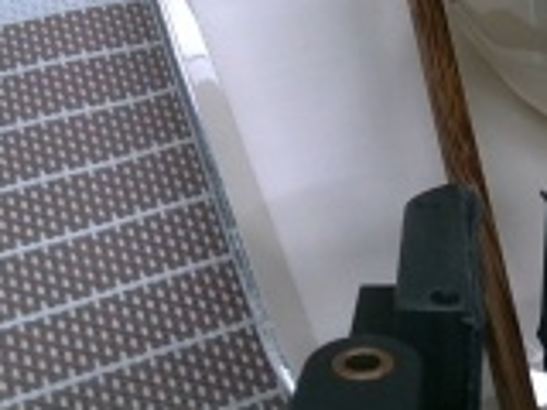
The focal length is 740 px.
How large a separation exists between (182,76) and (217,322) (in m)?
0.04

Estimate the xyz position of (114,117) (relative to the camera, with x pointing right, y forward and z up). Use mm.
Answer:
(-29, 150, 16)

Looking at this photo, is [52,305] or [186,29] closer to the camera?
[52,305]

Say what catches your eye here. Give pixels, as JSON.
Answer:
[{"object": "brown chopstick", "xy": [442, 87]}]

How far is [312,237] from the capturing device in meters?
0.13

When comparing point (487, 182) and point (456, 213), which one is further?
point (487, 182)

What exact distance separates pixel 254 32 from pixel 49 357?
0.241ft

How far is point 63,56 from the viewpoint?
0.16 m

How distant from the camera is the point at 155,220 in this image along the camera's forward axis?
0.14 meters

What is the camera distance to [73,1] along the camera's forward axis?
0.16m

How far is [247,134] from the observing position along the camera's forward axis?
0.14 metres

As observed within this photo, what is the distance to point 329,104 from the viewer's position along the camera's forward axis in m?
0.15

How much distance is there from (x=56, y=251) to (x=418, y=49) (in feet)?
0.26

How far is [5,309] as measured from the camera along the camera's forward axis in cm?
13.1

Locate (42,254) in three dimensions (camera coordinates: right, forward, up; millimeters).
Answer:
(-38, 136, -8)

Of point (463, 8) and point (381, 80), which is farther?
point (381, 80)

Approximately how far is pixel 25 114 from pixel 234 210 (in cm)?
5.3

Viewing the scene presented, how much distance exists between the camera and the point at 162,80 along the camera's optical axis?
0.504 ft
